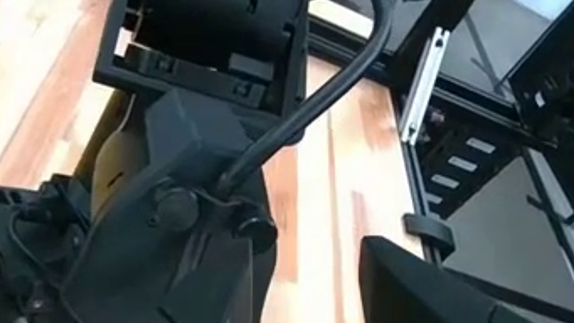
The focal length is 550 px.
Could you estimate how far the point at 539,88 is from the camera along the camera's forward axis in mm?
835

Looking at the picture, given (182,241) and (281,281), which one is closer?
(182,241)

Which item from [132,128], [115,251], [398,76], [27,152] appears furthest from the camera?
[398,76]

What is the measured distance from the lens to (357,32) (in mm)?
814

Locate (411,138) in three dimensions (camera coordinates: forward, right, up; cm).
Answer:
(69.6, 15.6, 2.8)

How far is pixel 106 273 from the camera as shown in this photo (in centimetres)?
16.1

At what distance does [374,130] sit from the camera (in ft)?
2.227

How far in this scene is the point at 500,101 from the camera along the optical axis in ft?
2.770

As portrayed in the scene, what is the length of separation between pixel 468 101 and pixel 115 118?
26.93 inches

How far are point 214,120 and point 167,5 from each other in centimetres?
5.1

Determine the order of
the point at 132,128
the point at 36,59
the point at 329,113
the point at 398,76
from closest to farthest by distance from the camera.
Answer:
the point at 132,128, the point at 36,59, the point at 329,113, the point at 398,76

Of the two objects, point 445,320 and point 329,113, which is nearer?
point 445,320

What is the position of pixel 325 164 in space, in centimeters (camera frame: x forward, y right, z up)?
(58.9, 4.0, -0.3)

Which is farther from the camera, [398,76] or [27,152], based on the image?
[398,76]

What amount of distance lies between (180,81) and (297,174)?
35.8 cm

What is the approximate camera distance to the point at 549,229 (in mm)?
2426

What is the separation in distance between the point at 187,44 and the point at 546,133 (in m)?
0.746

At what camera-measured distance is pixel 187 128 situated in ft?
0.552

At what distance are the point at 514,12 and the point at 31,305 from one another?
383.9 centimetres

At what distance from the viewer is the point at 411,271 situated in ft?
0.288

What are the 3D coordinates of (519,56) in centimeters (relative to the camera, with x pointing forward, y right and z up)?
(346.1, 143.9, 65.3)

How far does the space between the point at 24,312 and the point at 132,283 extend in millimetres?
89

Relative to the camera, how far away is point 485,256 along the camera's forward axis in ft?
6.829
